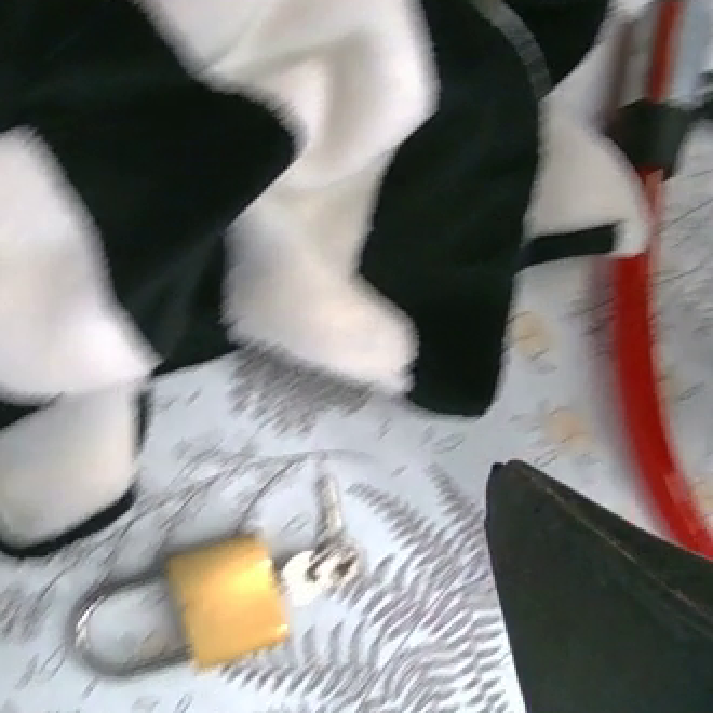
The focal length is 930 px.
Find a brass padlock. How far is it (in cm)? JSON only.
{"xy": [221, 584], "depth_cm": 28.6}
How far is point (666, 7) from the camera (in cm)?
31.9
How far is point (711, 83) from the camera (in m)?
0.321
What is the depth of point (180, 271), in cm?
20.9
